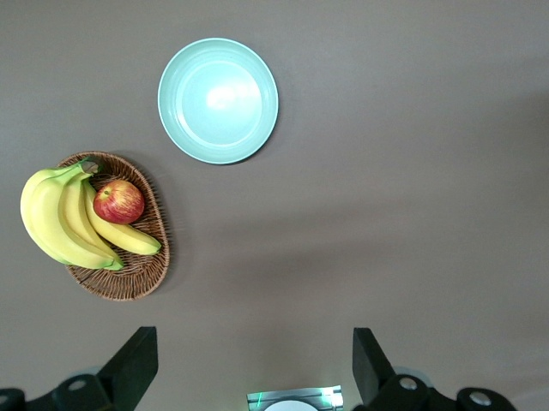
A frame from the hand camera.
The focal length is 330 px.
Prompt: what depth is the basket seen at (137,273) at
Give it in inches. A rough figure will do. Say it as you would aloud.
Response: Twenty-five inches.

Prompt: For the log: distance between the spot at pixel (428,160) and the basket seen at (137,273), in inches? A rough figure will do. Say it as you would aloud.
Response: Twenty-two inches.

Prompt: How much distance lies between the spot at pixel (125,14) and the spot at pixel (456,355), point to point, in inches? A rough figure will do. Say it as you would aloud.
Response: Thirty-four inches.

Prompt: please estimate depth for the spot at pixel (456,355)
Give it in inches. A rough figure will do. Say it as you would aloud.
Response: Twenty-five inches.

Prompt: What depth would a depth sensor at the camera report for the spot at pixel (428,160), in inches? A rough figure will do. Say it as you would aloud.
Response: Twenty-two inches.

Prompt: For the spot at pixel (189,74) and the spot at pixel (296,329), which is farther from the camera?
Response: The spot at pixel (296,329).

